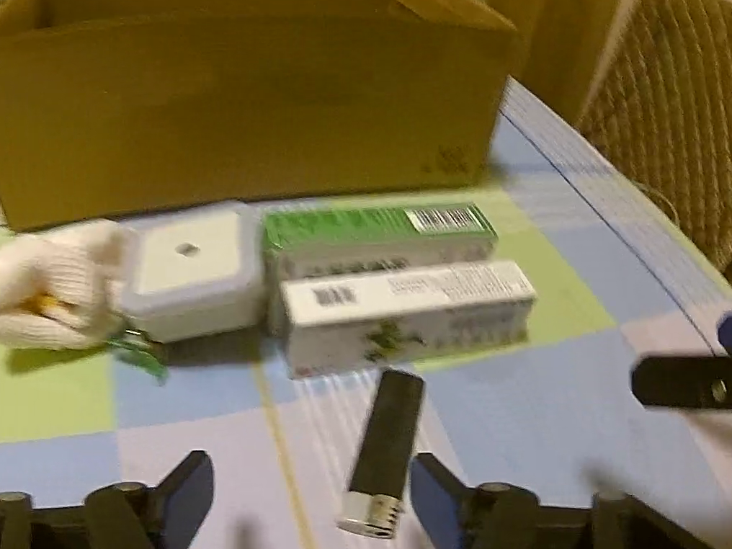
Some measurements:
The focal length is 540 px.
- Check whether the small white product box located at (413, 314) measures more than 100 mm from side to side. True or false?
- false
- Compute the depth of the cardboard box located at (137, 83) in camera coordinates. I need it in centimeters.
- about 25.5 cm
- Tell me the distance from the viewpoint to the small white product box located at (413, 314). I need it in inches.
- about 9.5 in
